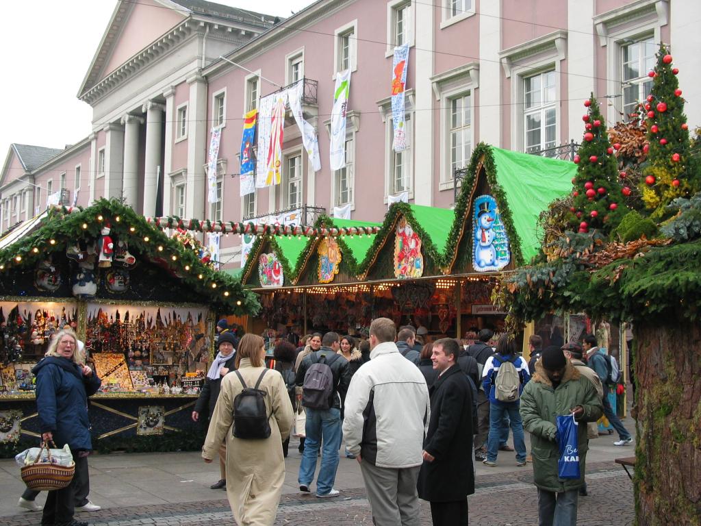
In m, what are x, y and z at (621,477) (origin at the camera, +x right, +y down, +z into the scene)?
(3.31, 2.61, 9.73)

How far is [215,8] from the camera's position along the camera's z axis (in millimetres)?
38250

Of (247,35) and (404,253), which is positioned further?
(247,35)

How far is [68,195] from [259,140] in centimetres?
2441

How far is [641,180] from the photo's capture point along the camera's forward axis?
6578 millimetres

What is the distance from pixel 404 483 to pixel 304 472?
9.82 ft

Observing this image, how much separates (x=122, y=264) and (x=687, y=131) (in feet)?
27.2

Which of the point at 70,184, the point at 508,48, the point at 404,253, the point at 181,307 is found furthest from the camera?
the point at 70,184

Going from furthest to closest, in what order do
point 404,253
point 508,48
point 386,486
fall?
point 508,48
point 404,253
point 386,486

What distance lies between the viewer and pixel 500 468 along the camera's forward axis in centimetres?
1045

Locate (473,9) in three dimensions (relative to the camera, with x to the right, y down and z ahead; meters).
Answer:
(3.15, -6.48, 20.44)

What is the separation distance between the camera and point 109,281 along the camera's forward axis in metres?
11.8

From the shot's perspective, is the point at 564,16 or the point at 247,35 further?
the point at 247,35

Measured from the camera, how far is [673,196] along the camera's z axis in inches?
241

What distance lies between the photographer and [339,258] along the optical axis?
58.4 ft

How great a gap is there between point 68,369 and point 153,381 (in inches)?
212

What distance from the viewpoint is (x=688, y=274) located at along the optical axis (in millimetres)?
5211

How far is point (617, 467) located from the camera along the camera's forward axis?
10375 mm

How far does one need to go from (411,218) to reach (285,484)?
24.6 feet

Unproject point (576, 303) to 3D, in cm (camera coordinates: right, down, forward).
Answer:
(178, 32, 628)

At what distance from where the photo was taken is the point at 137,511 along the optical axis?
768cm

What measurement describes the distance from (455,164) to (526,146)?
239 cm

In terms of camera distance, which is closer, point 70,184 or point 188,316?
point 188,316
